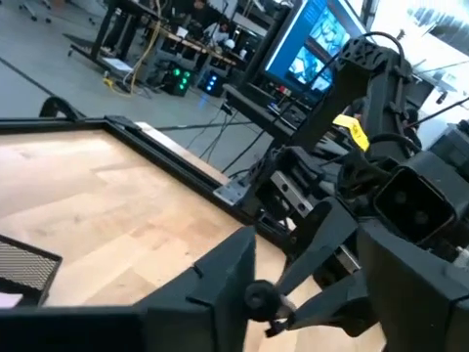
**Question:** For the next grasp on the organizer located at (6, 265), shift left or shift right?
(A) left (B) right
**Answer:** (A) left

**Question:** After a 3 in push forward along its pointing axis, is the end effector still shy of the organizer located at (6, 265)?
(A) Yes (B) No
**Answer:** (A) Yes

